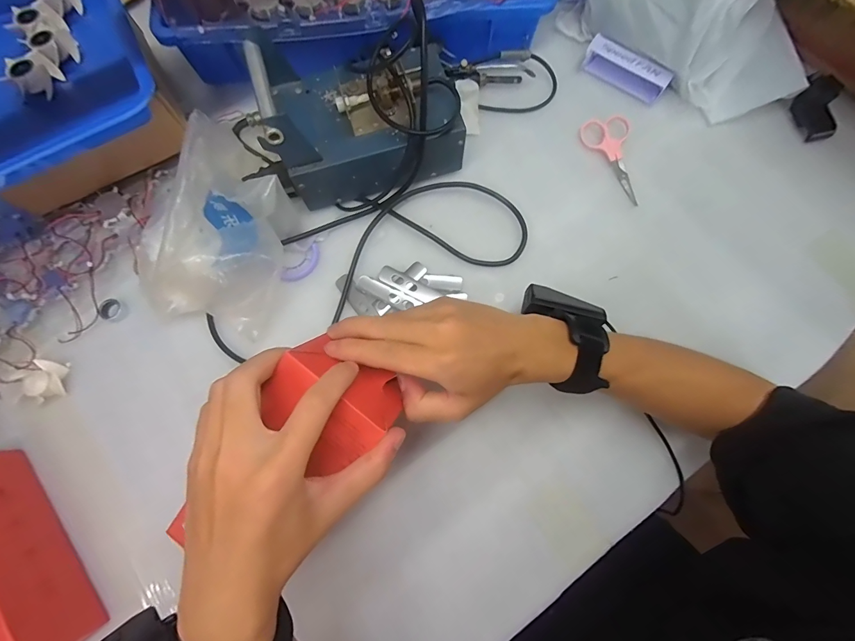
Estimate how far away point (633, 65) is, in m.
0.434
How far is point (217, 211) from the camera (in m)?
0.325
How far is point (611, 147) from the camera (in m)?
0.424
